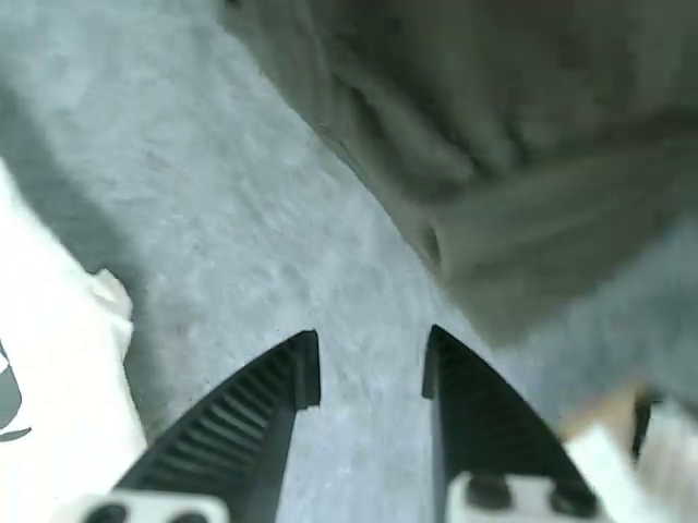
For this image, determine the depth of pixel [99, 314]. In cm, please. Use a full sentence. The distance between the lens and pixel [99, 314] is 18.2cm.
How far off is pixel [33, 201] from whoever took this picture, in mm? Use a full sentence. Along the camera's viewing axis, pixel [33, 201] is 193mm out.
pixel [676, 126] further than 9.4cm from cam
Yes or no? Yes.
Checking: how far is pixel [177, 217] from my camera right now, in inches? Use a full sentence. The estimated depth of pixel [177, 217] from the camera is 7.4in.
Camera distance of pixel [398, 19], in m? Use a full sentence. The range from the camera to pixel [398, 19] is 0.155m.
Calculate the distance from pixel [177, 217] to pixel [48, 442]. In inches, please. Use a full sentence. Measured point to point, pixel [177, 217] and pixel [48, 442] are 4.3in apart.
